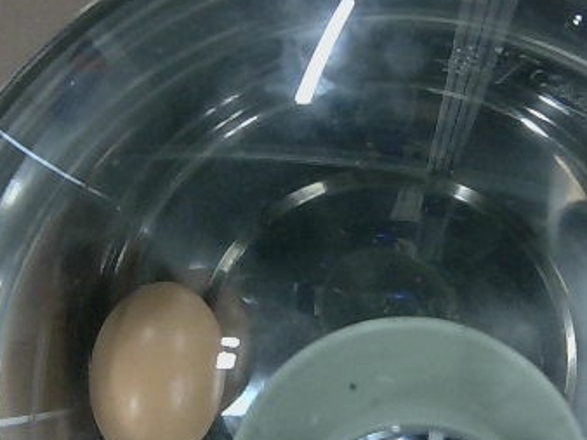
Q: What's the camera depth reading for the surface at [528, 51]?
A: 21.7 centimeters
Q: Compare the depth of the surface at [89, 79] and the surface at [259, 265]. Which is farther?
A: The surface at [259, 265]
Q: Measure the straight-line distance from the surface at [257, 242] to the surface at [259, 265].
A: 0.8 centimeters
Q: Looking at this photo, would you say the surface at [257, 242] is nearer to the camera than the surface at [4, 145]? Write 1 for yes and 0 for no.
A: 0
